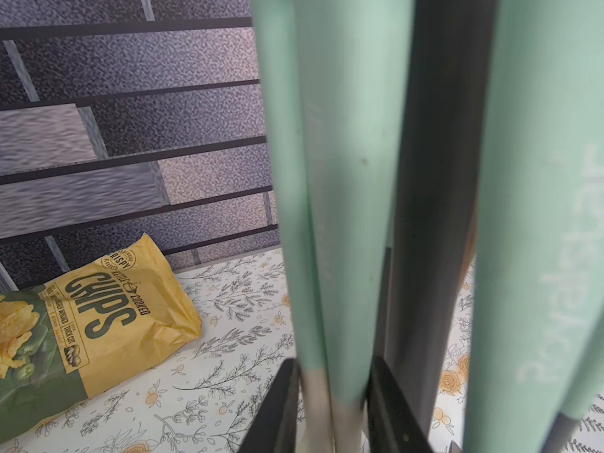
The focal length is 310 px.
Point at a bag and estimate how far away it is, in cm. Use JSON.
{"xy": [41, 348], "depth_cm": 34.4}
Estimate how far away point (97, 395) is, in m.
0.382
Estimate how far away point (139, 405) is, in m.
0.371
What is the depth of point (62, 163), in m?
0.468
